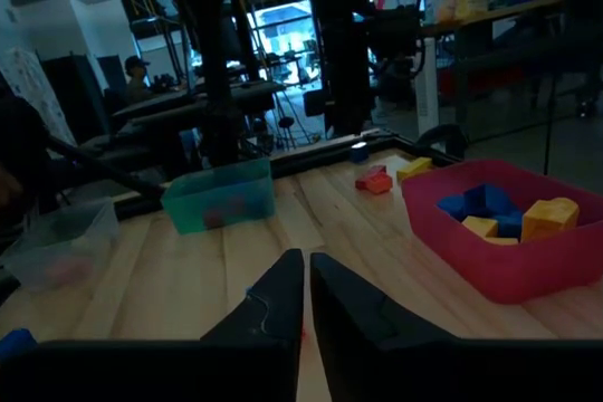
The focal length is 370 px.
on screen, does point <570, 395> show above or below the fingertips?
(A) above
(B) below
B
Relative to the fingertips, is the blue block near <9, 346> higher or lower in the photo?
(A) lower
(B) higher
A
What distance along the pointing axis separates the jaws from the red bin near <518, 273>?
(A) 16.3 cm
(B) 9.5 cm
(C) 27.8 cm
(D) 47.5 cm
A
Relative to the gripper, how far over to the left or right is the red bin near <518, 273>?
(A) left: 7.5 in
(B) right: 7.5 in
B
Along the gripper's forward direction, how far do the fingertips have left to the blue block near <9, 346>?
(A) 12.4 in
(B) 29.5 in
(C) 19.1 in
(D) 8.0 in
D
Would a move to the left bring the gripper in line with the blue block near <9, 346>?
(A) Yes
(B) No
A
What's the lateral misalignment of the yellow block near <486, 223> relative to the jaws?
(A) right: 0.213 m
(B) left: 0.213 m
A
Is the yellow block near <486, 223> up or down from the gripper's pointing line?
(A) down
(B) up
A
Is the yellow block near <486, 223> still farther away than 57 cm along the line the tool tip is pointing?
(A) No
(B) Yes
A
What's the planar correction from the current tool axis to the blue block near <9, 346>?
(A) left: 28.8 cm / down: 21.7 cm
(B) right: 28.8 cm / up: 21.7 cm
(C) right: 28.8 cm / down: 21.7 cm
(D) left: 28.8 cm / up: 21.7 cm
A
